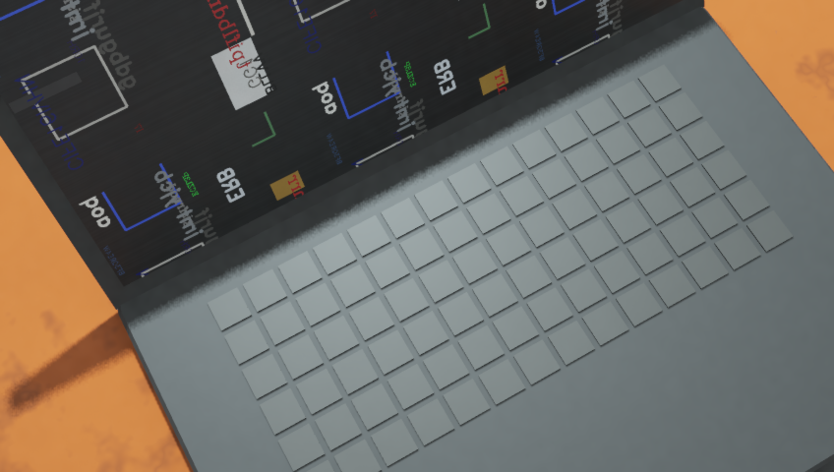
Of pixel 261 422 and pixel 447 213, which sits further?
pixel 447 213

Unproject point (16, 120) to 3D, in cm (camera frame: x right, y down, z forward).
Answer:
(-16.5, -4.8, 44.1)

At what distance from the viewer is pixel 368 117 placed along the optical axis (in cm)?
51.7

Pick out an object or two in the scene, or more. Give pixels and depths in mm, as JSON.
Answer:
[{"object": "laptop", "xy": [440, 229], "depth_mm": 526}]

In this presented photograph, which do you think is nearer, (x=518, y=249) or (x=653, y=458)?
(x=653, y=458)

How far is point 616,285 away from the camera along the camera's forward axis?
51.3 centimetres

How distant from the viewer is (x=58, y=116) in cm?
44.7

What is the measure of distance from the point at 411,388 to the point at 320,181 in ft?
0.37

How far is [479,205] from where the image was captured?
0.53 meters

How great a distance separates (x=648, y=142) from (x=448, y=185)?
0.10 m

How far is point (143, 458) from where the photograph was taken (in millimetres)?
500

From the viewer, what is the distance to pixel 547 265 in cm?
51.9

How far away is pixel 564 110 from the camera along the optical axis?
55.0cm

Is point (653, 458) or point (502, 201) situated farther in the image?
point (502, 201)

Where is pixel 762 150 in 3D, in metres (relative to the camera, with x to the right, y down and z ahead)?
(0.174, -0.043, 0.539)

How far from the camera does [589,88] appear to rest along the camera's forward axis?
55.4 centimetres

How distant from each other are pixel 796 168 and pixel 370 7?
0.23 meters

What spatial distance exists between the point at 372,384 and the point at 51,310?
0.17 meters
